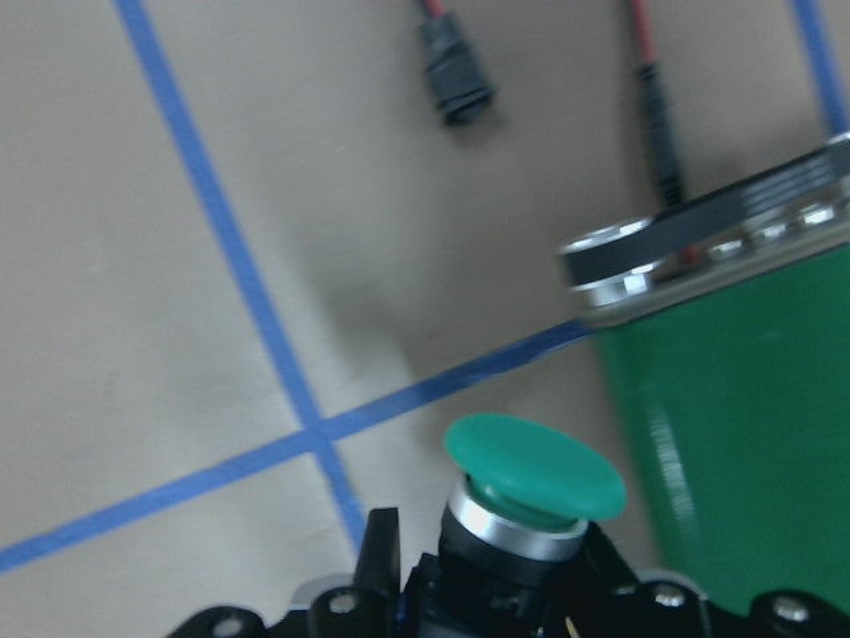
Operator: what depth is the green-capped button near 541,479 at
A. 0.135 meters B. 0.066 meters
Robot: A
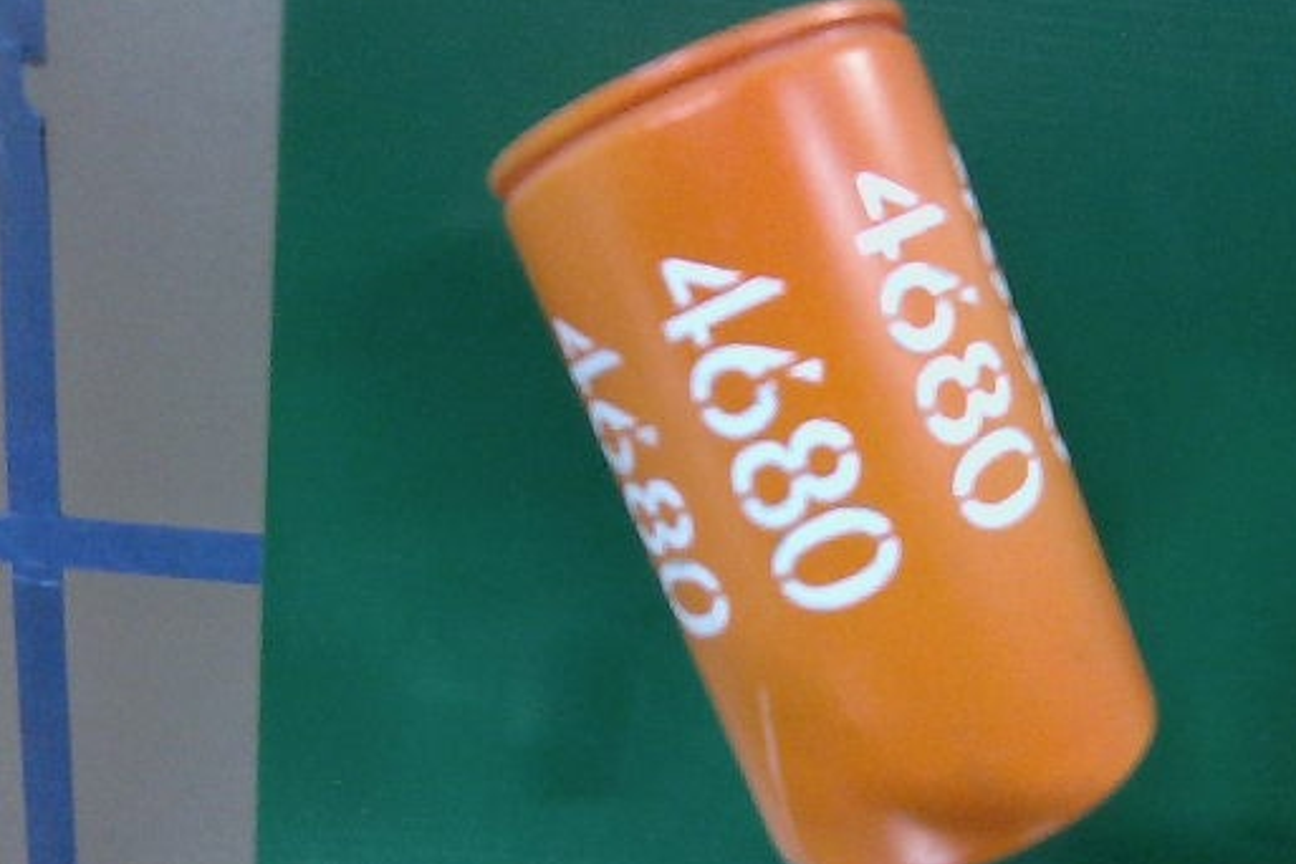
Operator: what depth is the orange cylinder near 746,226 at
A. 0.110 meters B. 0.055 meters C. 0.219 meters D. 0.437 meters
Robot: A
